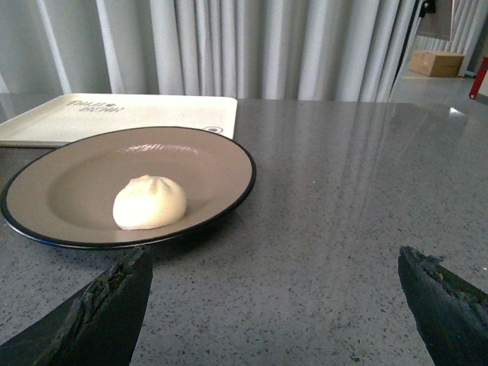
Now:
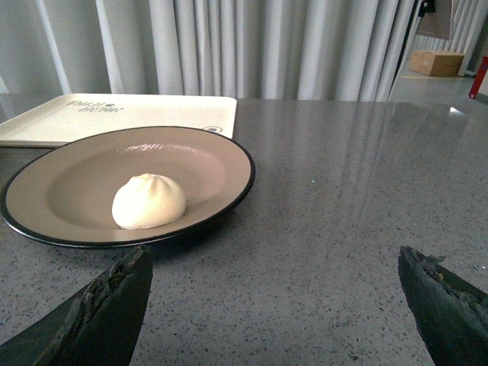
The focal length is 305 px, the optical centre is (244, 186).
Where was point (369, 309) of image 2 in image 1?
[370, 310]
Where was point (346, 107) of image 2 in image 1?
[347, 108]
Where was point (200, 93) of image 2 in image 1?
[200, 93]
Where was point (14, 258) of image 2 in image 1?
[15, 259]
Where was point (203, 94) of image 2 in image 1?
[204, 94]
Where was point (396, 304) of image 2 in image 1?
[398, 305]
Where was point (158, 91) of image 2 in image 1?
[158, 91]
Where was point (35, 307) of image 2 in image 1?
[36, 308]
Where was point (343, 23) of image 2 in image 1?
[344, 23]
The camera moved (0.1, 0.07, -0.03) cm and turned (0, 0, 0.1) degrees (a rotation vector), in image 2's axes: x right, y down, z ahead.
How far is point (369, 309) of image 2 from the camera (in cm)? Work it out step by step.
Same point in image 1: (370, 310)
Lens distortion: small
Corrected for the turn = (370, 310) rotated by (0, 0, -0.1) degrees = (370, 310)
Parallax in x = 370 - 369 = 1 px, too small to triangulate
Estimated depth ~ 21.7 cm
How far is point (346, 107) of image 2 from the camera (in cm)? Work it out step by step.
Same point in image 1: (347, 108)
Lens distortion: small
Corrected for the turn = (347, 108) rotated by (0, 0, -0.1) degrees = (347, 108)
Parallax in x = 347 - 346 = 1 px, too small to triangulate
Estimated depth ~ 68.1 cm
